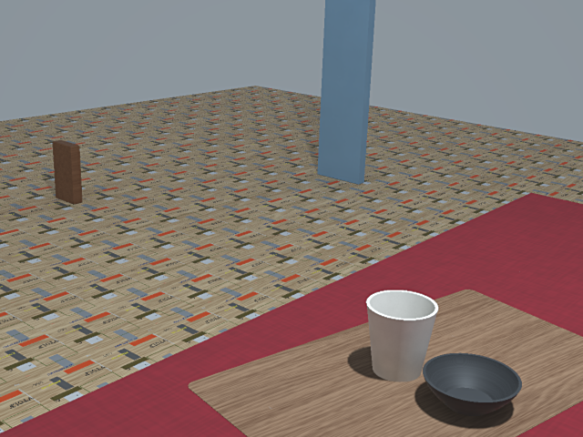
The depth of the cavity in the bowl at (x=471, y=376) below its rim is 0.028 m.
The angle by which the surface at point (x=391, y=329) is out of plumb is 8 degrees.
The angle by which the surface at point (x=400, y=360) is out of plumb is 8 degrees.
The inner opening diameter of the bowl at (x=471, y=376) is 0.095 m.
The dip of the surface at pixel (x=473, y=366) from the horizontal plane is 54 degrees.
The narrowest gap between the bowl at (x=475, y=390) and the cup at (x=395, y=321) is 0.013 m.
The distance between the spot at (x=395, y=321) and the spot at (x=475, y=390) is 0.116 m.
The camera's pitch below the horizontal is 18 degrees.
